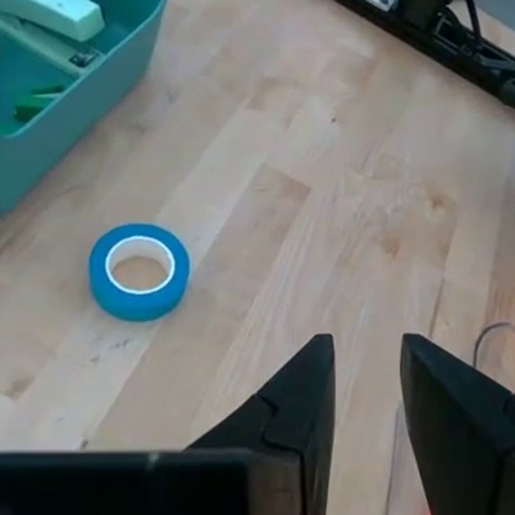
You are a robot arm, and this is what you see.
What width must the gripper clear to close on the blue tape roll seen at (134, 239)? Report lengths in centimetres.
6.0 cm.
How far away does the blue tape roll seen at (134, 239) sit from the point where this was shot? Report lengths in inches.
12.4 in.
